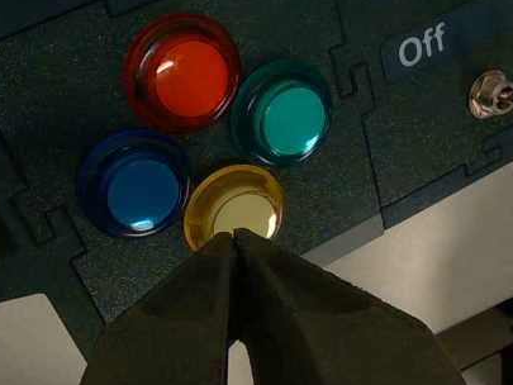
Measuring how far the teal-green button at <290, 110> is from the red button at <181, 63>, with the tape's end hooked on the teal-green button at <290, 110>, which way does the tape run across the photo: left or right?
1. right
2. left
2
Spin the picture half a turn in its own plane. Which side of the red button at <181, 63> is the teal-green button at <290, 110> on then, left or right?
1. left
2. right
1
